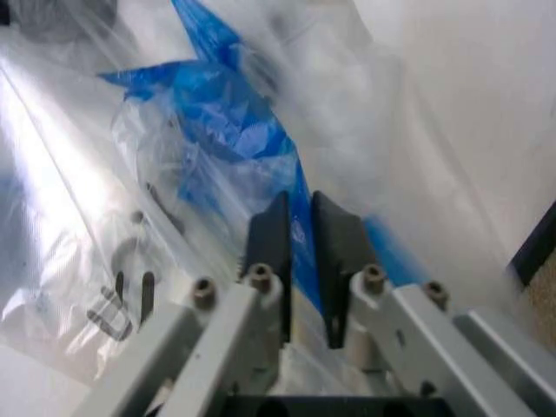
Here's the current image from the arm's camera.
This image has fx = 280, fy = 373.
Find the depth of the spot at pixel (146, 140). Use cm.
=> 16.0 cm
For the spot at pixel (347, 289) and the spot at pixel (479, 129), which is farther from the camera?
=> the spot at pixel (479, 129)
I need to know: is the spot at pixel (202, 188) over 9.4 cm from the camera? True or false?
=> true
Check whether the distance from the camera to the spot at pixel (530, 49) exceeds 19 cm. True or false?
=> true
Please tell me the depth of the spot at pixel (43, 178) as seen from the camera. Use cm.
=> 17.0 cm
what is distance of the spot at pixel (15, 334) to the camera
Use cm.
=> 21.7 cm
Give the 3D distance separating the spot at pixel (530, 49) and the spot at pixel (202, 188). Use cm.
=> 36.4 cm
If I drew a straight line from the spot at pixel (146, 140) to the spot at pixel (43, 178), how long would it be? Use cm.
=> 7.1 cm
